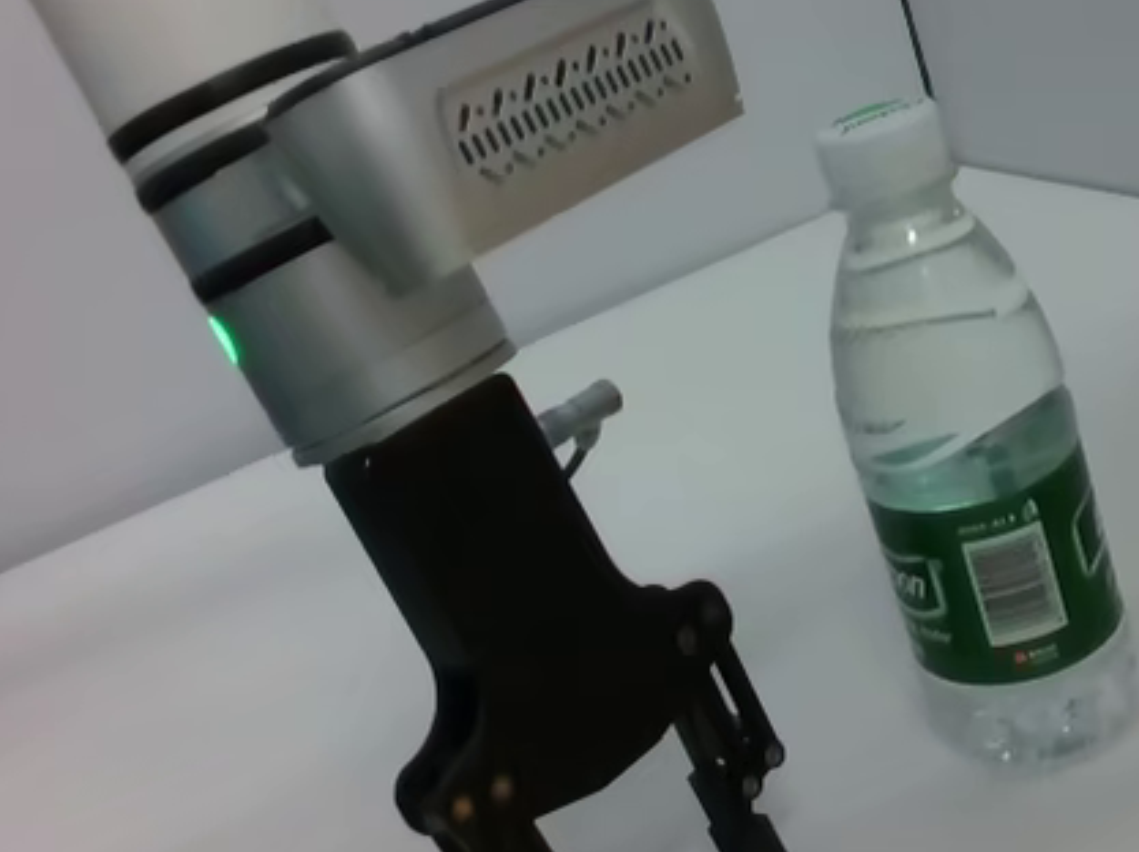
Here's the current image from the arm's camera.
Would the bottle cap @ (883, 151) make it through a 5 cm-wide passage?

Yes

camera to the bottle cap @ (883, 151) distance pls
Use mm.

About 400 mm

